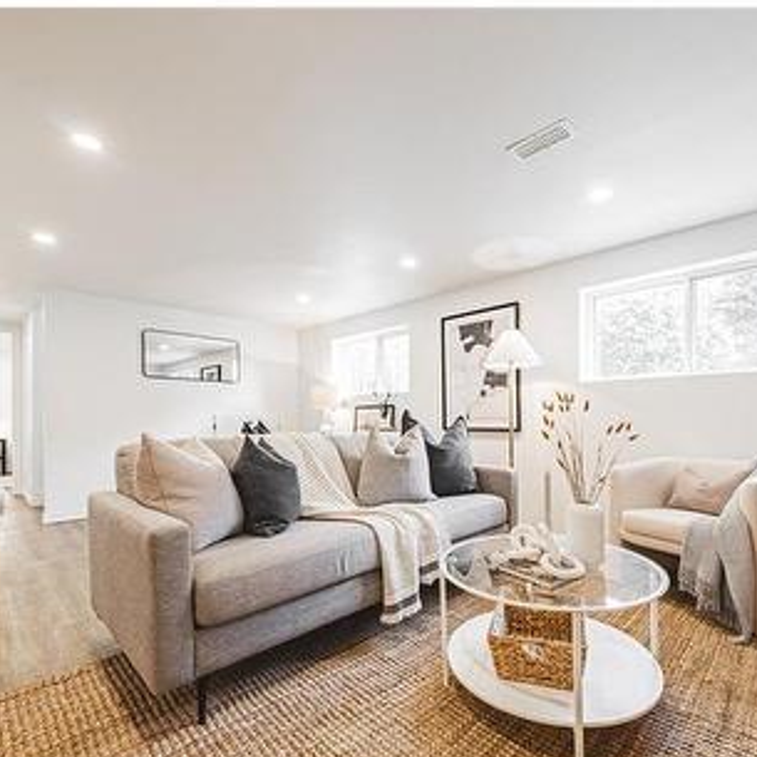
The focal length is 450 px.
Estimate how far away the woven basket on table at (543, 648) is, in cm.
143.4
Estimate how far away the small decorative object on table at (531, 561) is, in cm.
161.0
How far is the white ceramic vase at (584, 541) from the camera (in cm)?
163.0
